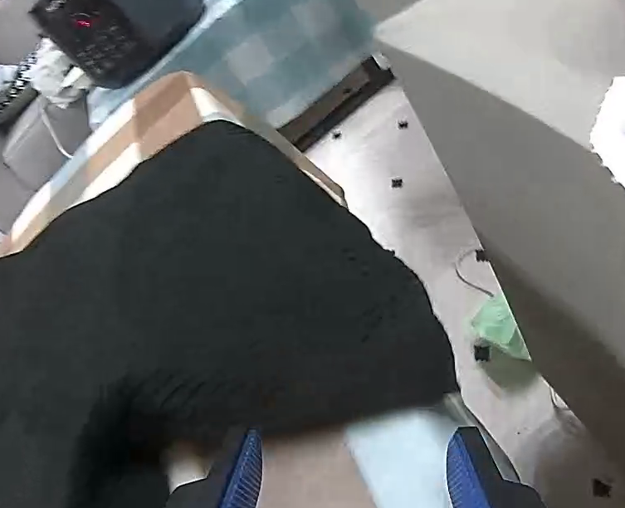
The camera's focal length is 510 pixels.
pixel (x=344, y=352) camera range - 19.1 cm
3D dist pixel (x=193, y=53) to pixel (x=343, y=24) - 30.4 cm
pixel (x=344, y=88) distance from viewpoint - 111.2 cm
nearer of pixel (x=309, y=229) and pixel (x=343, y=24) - pixel (x=309, y=229)
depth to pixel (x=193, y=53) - 91.4 cm
